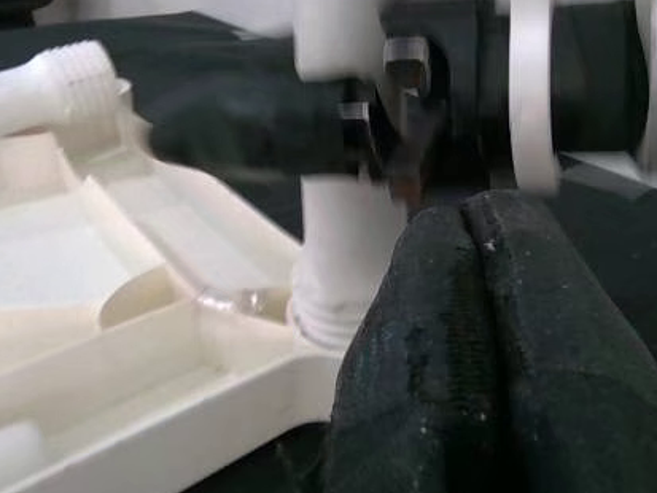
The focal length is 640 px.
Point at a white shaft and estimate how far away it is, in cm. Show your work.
Location: (67, 85)
Endpoints: (2, 72), (16, 131)
Size in the image = sqrt((16 - 2)^2 + (131 - 72)^2) = 61 px
Physical size ≈ 3.7 cm
Distance from the camera = focal length * physical size / size in the image = 640 * 3.7 / 61 = 38.8 cm
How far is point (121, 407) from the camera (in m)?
0.236
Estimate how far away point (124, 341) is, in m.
0.232
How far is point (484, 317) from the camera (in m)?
0.067
